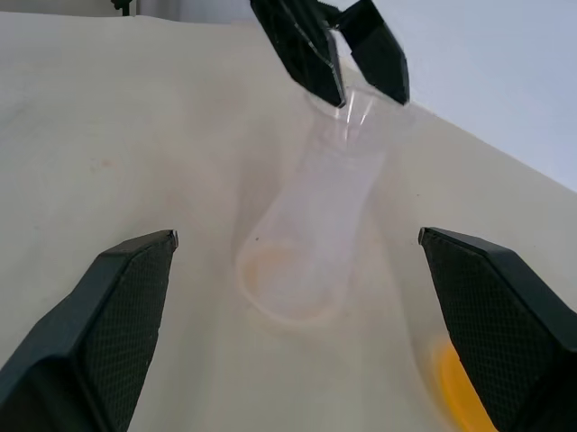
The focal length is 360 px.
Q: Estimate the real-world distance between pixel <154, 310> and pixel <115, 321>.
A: I'd say 2.0 centimetres.
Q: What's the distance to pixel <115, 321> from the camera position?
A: Maybe 6.4 centimetres.
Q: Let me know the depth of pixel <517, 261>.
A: About 7.1 centimetres from the camera.
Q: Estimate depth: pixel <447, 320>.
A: Roughly 8.6 centimetres from the viewpoint.
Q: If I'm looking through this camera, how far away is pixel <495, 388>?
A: Roughly 6.8 centimetres from the viewpoint.
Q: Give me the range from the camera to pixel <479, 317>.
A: Close to 7.3 centimetres.
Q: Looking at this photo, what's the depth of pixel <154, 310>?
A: About 8.4 centimetres from the camera.
